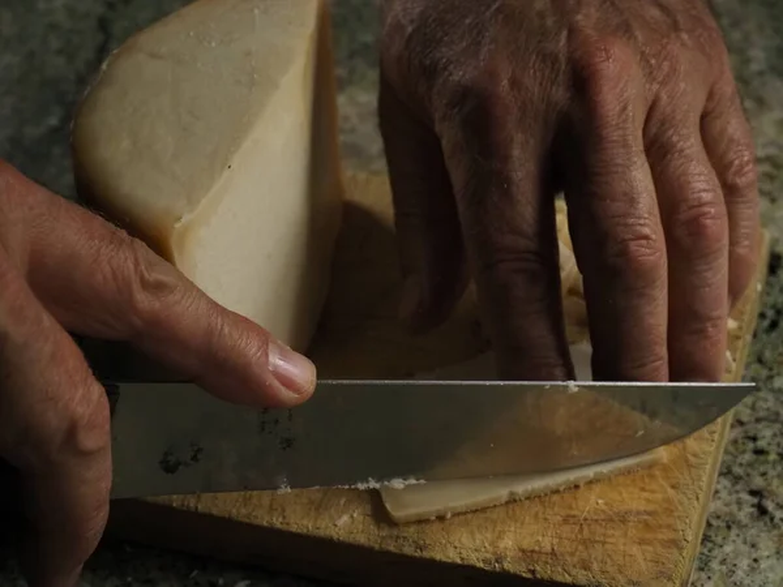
What is the depth value of the cheese seen at (500, 485)? Report lengths in inches. Just the number. 19.6
If you stretched a string from the knife seen at (392, 432) straight to the cheese seen at (500, 485), how long would it be? Report lengths in inches. Just the number. 1.5
The surface at (381, 230) or the surface at (697, 502), which one's closer? surface at (697, 502)
How far from the surface at (381, 230) is the surface at (278, 441)? Report lengths in inches. Just the number. 5.1
How far do you reckon the surface at (697, 502) is from the surface at (183, 504)? Report lengths in inches. Just the number. 6.2
How far into the scene is the knife seen at (392, 432), counting from the camera? Report lengths in inches. Just the number. 19.3
Along the viewing direction, how far away is the surface at (278, 441)? Report lengths in inches. Just the number. 19.2
Along the viewing direction, how far away is the surface at (183, 504)? Report lengths in inches. Just the number. 19.6
